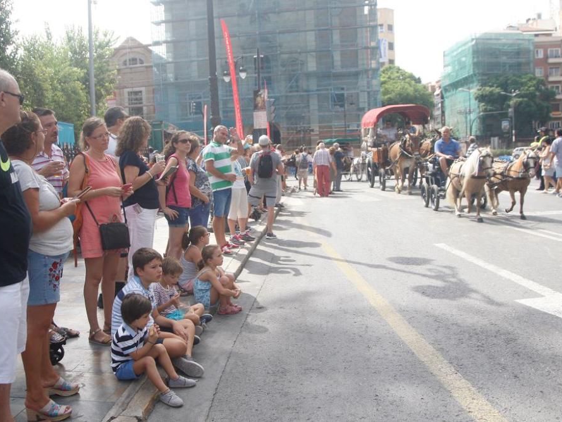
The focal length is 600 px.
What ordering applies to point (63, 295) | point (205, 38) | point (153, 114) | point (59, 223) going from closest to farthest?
point (59, 223), point (63, 295), point (205, 38), point (153, 114)

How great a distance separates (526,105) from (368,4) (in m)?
30.1

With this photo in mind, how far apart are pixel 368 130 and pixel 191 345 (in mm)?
25418

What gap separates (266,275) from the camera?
8482 mm

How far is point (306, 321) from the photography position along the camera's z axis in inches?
238

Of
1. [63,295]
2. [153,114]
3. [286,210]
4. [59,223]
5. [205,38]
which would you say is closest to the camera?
[59,223]

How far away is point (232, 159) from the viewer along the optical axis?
10.2 meters

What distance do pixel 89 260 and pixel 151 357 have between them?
3.94ft

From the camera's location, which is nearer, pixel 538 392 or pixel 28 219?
pixel 28 219

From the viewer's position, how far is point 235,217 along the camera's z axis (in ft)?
34.7

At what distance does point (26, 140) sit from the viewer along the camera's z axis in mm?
3652

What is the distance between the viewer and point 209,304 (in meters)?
6.33

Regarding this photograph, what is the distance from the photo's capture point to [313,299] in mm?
6923

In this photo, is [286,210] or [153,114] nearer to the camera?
[286,210]

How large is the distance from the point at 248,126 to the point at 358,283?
50834mm

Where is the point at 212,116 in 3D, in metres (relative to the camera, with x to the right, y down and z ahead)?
(-1.58, -2.20, 13.86)

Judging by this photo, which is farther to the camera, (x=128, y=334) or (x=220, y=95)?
(x=220, y=95)

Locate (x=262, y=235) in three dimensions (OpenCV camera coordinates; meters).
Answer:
(-0.37, 0.48, 12.04)

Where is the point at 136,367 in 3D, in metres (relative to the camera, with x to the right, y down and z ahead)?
(-1.03, 1.12, 4.25)

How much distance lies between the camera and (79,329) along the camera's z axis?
5.63m

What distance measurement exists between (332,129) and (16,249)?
5433 cm

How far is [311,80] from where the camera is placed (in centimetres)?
5757

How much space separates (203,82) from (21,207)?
55751mm
